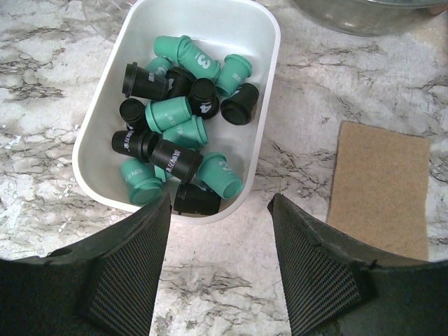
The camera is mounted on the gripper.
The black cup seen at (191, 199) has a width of 2.7 centimeters.
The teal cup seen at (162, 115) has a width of 2.6 centimeters.
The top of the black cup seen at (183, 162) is 6.2 centimeters above the counter.
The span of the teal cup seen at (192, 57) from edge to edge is 2.6 centimeters.
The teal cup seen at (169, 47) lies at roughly 29.4 centimeters from the camera.
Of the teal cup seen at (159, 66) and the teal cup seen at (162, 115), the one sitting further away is the teal cup seen at (159, 66).
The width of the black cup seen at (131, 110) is 2.4 centimeters.
